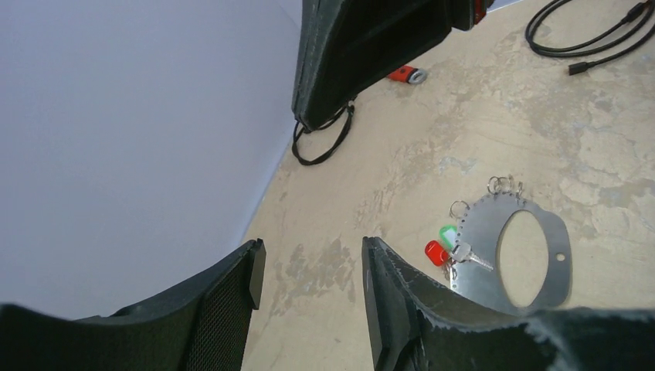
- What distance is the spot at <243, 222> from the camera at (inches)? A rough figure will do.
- 30 in
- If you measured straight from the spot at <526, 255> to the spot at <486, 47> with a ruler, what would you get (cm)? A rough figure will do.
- 39 cm
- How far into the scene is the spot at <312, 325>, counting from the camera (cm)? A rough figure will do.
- 49 cm
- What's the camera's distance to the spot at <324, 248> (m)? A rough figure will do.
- 0.56 m
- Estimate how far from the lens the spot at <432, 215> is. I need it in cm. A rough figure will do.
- 46 cm
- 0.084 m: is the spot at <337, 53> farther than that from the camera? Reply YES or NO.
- YES
